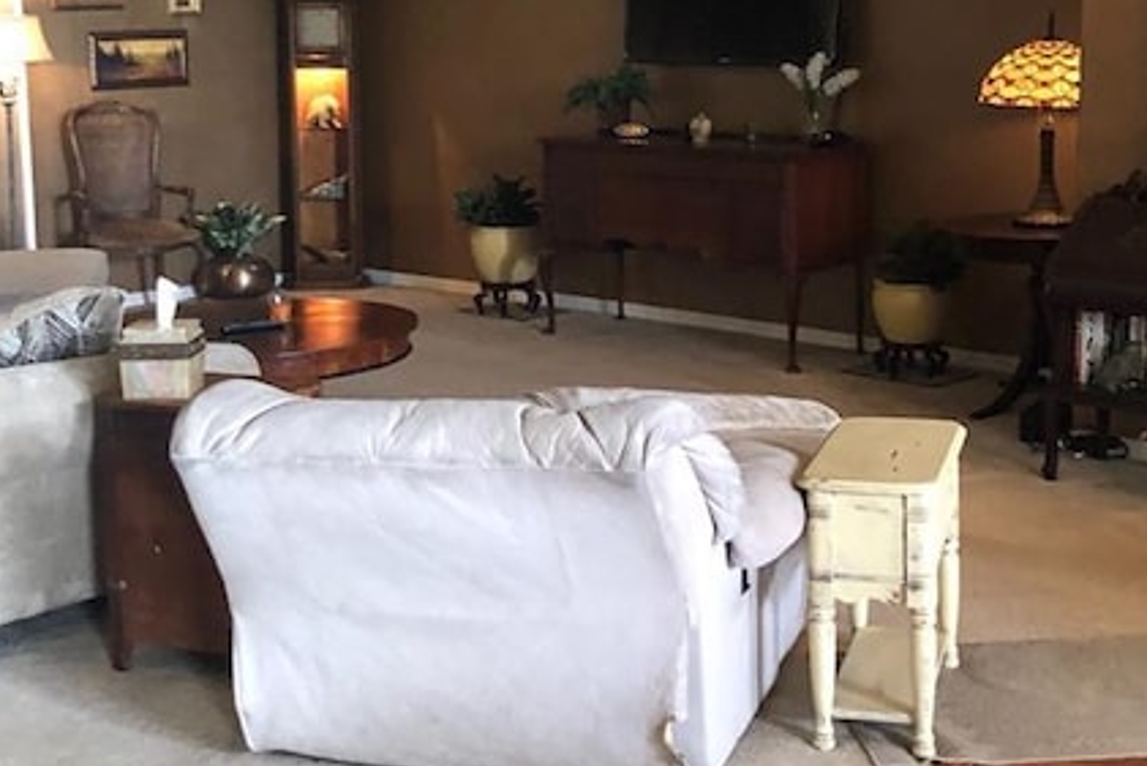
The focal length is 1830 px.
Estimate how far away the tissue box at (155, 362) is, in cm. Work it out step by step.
Opposite edges: (115, 362), (205, 362)
Actual size: about 20.4 cm
Size in pixels = 205 - 115 = 90 px
Distance from the camera = focal length * actual size / size in pixels = 1830 * 20.4 / 90 = 414.8 cm
